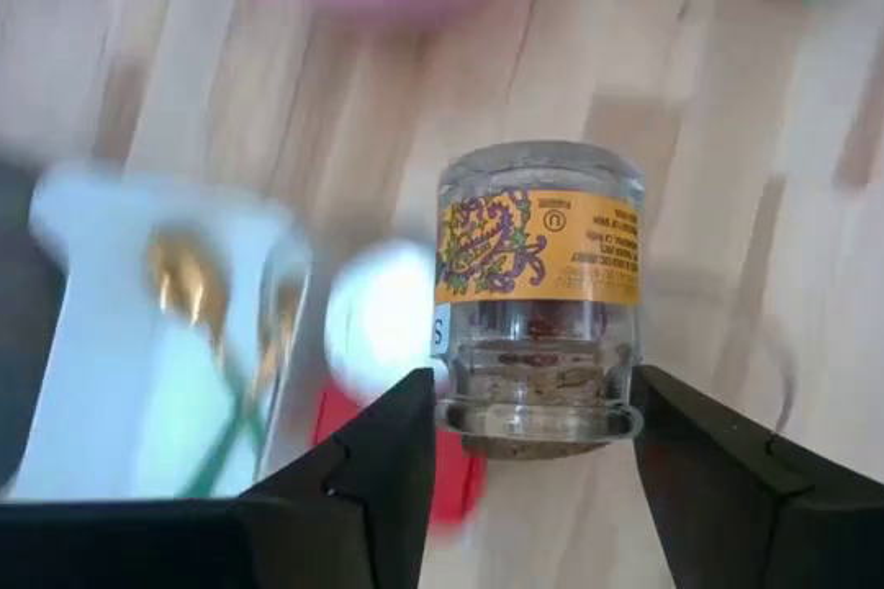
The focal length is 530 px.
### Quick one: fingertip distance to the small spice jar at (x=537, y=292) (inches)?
approximately 1.2in

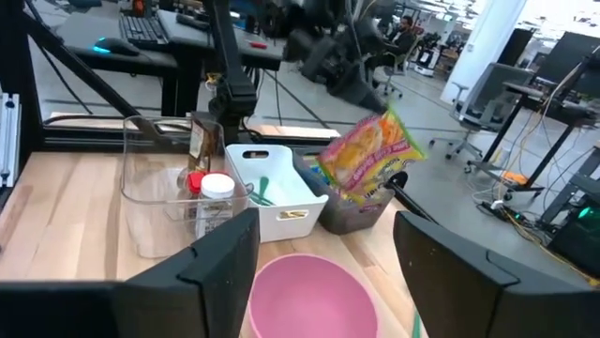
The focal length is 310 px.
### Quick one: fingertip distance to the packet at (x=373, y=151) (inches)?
approximately 15.5in

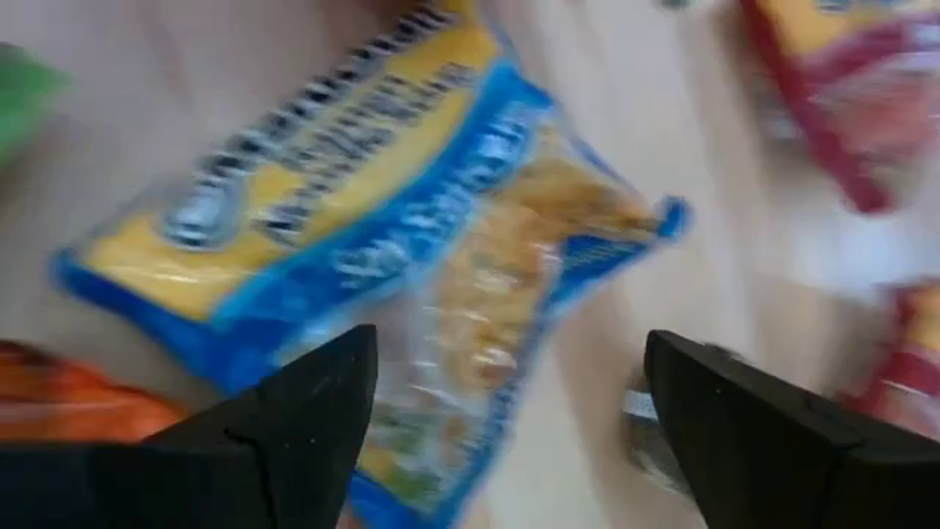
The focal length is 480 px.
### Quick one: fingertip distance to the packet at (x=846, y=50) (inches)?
approximately 8.2in

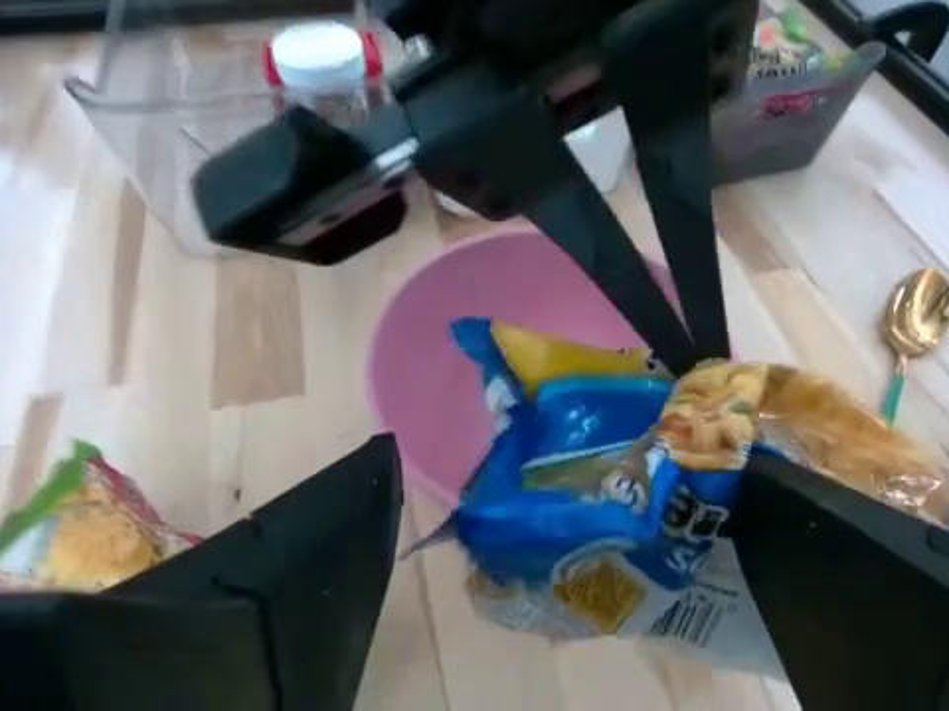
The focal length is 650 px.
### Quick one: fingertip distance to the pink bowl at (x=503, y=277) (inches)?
approximately 7.8in

